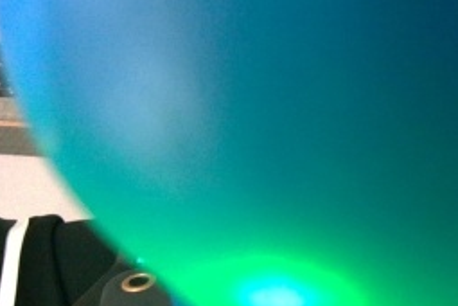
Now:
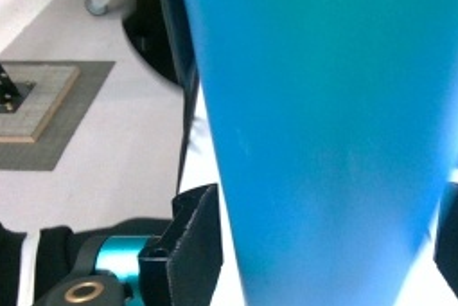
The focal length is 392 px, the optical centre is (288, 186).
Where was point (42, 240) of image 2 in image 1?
[29, 228]
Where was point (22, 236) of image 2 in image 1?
[10, 223]
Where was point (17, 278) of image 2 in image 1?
[0, 267]
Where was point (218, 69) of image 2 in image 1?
moved
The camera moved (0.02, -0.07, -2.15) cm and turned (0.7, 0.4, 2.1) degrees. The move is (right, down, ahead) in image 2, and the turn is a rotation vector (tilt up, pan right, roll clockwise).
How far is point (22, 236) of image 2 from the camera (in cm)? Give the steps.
Same point in image 1: (10, 223)
Lens distortion: small
Without the rotation = (10, 223) rotated by (-0.7, -0.4, -2.1) degrees = (7, 238)
Shift in x = 7 - 22 = -15 px
Pixels from centre = 7 - 288 = -281 px
Depth = (focal length * move right - pixels from centre * move ahead) / shift = (392 * 0.02 - (-281) * (-2.15)) / (-15) = (7.84 - 604.15) / (-15) = -596.31 / (-15) = 39.8 cm
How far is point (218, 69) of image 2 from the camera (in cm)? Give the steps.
Same point in image 1: it moved, so can't triangulate
Depth by eye ~ 7.7 cm
